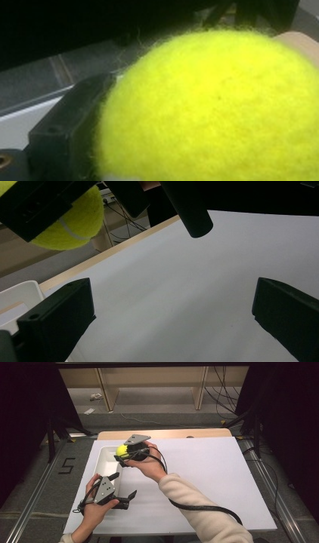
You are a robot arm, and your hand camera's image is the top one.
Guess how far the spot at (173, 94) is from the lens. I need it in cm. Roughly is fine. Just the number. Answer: 6
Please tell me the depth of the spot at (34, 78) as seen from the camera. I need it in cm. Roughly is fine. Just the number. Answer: 136
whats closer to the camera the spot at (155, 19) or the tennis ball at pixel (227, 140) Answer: tennis ball at pixel (227, 140)
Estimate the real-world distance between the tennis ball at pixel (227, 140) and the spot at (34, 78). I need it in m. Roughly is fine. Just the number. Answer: 1.40
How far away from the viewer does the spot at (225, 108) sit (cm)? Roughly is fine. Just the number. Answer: 6
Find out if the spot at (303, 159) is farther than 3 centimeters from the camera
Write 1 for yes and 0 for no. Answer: 1
